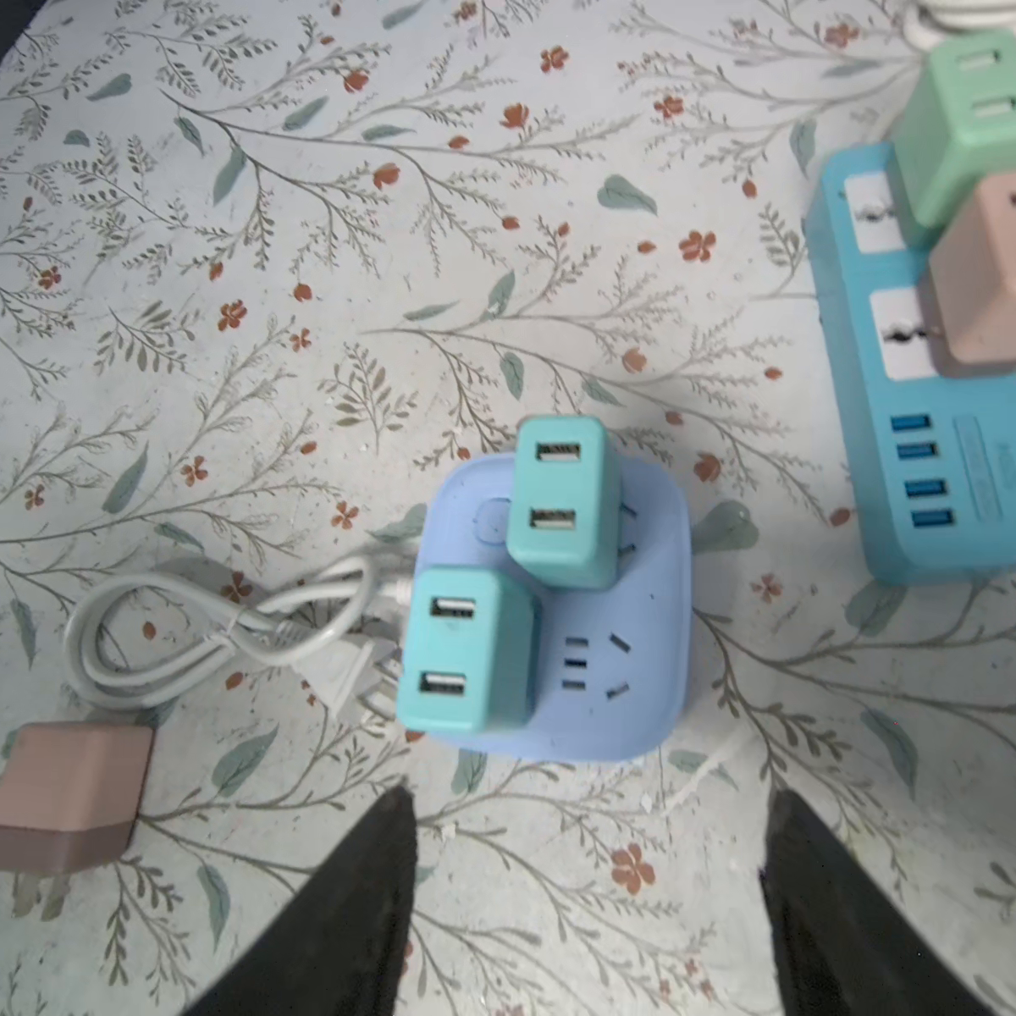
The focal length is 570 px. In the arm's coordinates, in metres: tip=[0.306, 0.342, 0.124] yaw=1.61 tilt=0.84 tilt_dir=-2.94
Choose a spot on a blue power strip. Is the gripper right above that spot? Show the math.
Blue power strip: pixel (952, 492)
Where the gripper would land: (642, 767)
Error right in the picture: about 0.105 m
Error up in the picture: about 0.078 m
Picture right, in the arm's axes = (cos(yaw), sin(yaw)) = (cos(1.61), sin(1.61)) = (-0.039, 0.999)
Picture up, in the arm's axes = (-sin(yaw), cos(yaw)) = (-0.999, -0.039)
Move = error right * picture right + error up * picture up = 0.105 * (-0.039, 0.999) + 0.078 * (-0.999, -0.039) = (-0.082, 0.102) m
Target = tip + move = (0.306, 0.342) + (-0.082, 0.102) = (0.224, 0.444) m
Distance to move = sqrt((-0.082)^2 + 0.102^2) = 0.131 m
Lined up (within 0.02 m)? 0.131 >= 0.02, so no
